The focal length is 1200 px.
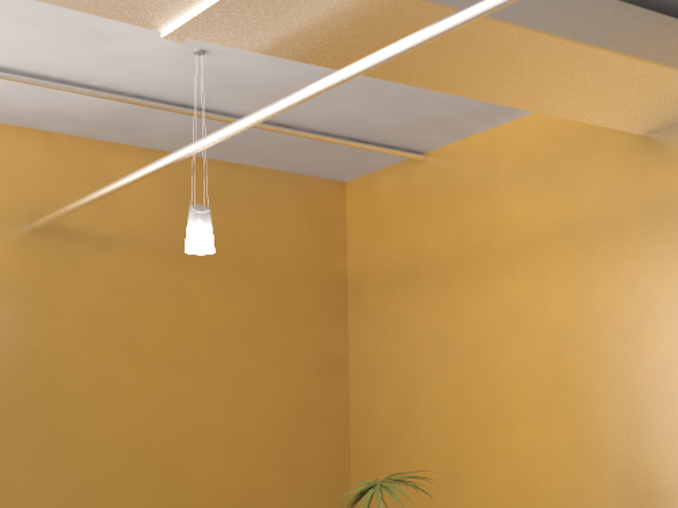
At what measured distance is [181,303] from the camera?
31.0 feet

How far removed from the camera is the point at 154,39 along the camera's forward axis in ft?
23.9

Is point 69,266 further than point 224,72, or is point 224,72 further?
point 69,266

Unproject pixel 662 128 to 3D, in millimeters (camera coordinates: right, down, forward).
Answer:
(2061, -805, 7545)

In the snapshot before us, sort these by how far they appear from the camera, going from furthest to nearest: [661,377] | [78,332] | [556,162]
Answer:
[78,332]
[556,162]
[661,377]

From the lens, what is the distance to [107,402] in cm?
896

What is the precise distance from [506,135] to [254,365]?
2751 mm

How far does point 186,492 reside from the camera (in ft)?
30.1

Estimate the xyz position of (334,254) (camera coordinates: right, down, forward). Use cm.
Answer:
(-3, 0, 1033)

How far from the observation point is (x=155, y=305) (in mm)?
9311

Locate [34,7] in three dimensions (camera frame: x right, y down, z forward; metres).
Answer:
(-1.63, -1.32, 6.83)

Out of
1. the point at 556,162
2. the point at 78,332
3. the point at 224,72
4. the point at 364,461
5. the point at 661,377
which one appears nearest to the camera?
the point at 661,377

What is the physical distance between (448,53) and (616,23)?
901 millimetres

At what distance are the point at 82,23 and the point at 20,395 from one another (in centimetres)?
288

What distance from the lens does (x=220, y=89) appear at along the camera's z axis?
8.14 m

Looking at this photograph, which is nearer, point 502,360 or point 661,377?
point 661,377

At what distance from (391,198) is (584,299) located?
2.43 m

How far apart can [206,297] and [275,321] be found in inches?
25.1

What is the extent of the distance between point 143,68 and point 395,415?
3.48 m

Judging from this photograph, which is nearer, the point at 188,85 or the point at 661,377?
the point at 661,377

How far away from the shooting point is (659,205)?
749 centimetres

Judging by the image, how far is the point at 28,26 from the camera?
280 inches

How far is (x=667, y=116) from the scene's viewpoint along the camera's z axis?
7282mm
